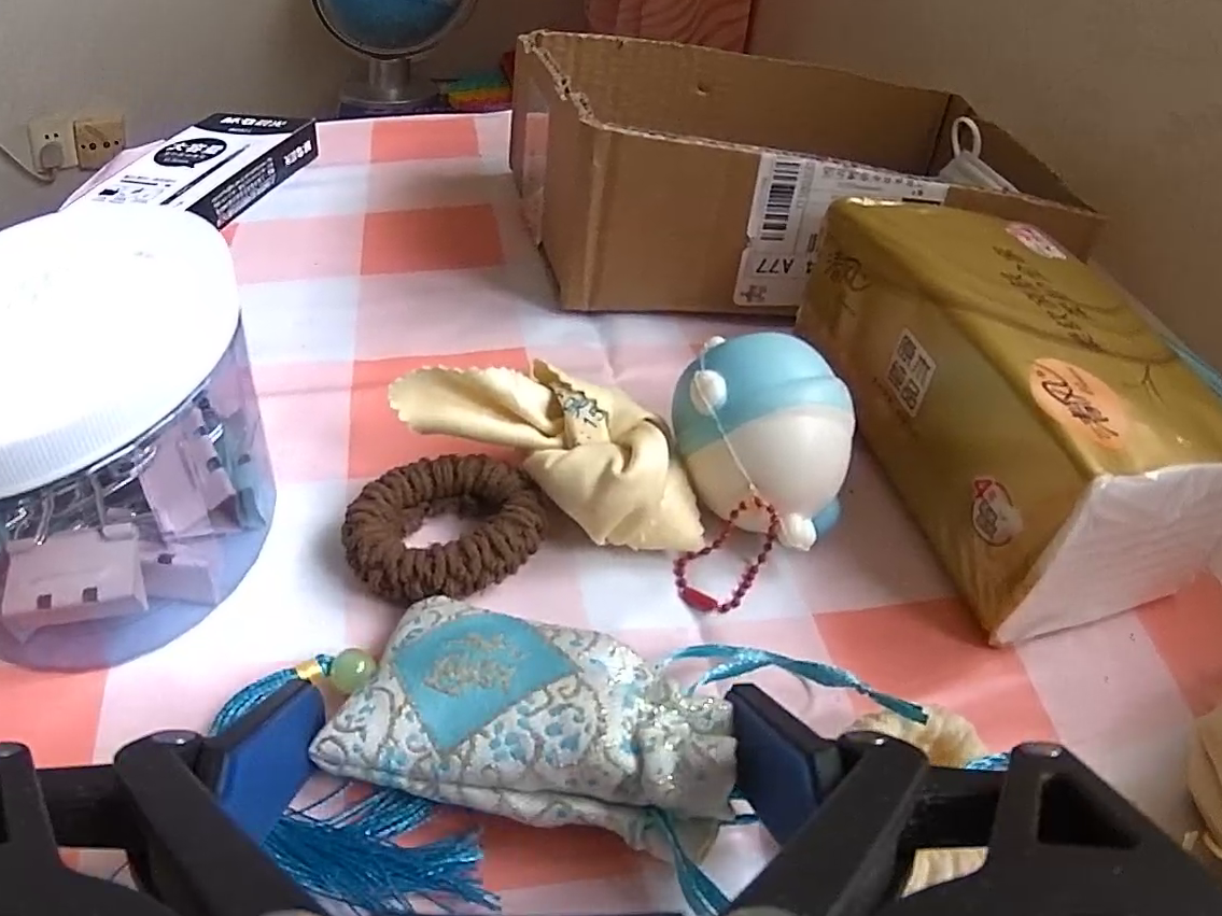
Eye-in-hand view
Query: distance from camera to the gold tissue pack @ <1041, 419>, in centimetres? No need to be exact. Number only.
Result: 15
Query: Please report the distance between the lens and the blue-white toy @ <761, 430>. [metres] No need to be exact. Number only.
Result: 0.18
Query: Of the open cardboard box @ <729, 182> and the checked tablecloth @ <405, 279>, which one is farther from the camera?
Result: checked tablecloth
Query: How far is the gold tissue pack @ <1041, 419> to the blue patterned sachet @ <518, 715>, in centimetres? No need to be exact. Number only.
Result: 13
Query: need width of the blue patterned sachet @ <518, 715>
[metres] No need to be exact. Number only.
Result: 0.04
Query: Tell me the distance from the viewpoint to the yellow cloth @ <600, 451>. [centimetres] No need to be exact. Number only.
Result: 19
